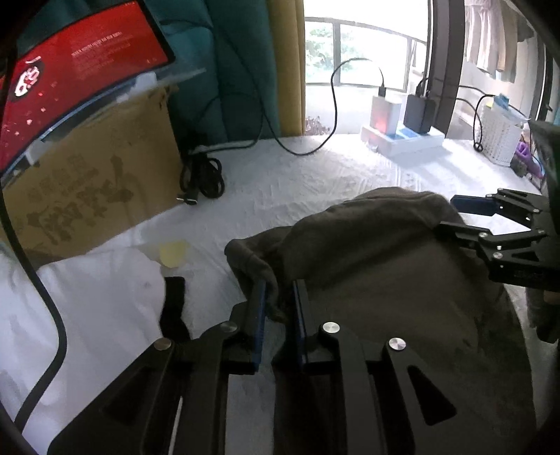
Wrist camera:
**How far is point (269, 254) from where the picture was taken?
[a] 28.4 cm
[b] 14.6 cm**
[b]

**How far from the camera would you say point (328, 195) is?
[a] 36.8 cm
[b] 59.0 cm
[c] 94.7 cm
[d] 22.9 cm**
[d]

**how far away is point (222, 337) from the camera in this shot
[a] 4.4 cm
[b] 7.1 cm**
[b]

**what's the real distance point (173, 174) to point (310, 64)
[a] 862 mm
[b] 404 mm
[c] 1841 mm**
[c]

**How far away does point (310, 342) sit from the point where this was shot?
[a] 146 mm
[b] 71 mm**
[b]

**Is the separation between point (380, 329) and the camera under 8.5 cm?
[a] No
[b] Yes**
[a]

